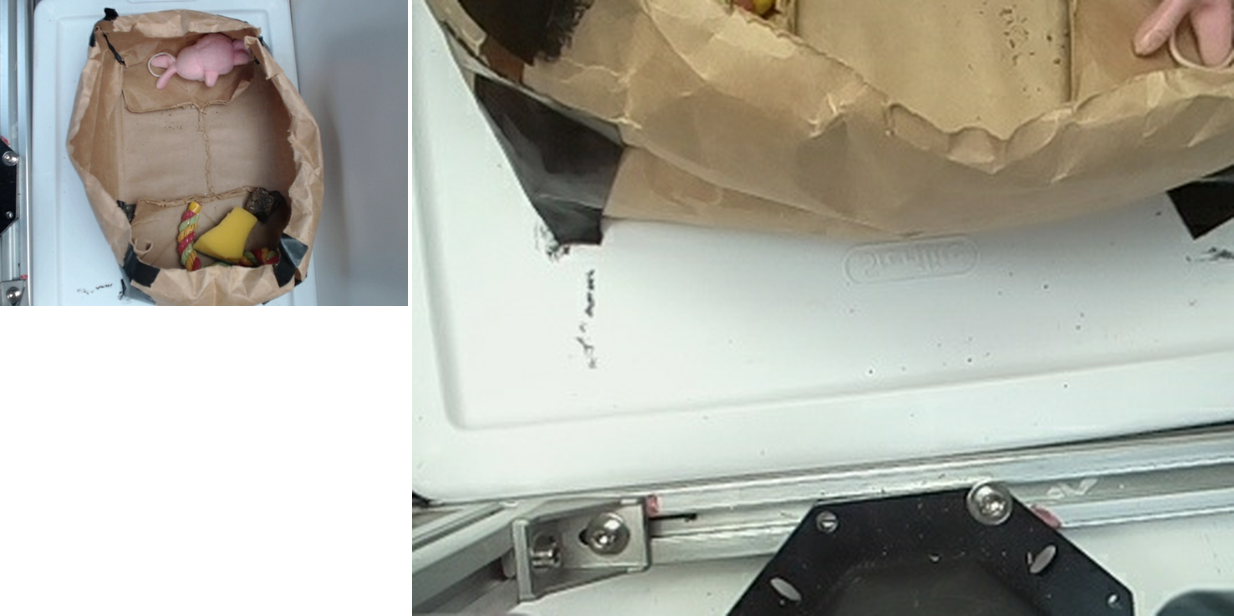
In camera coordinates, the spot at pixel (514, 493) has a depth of 270 millimetres.
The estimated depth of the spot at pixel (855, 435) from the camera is 273 millimetres.
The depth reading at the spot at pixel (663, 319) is 281 millimetres.
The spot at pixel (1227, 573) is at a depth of 267 millimetres.
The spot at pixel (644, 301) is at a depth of 281 millimetres.
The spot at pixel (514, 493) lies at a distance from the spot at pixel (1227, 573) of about 267 millimetres.
